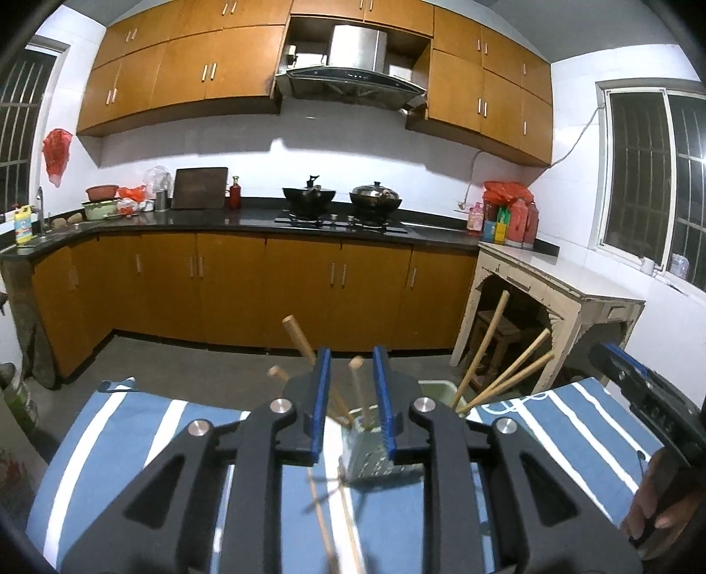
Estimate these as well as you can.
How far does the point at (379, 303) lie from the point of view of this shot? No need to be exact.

1.5 m

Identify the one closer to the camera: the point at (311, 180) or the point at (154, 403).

the point at (154, 403)

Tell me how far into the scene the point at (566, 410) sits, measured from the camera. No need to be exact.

0.4 m

